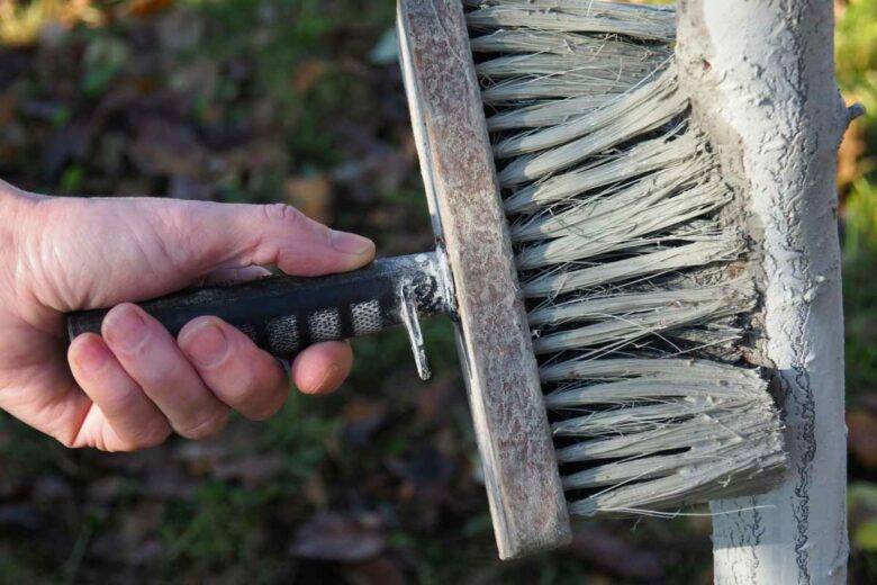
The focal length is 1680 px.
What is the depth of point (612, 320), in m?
0.539
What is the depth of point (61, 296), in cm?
60.8
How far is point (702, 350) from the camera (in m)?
0.545
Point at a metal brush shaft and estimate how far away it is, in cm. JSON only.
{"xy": [304, 303], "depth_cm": 55.5}
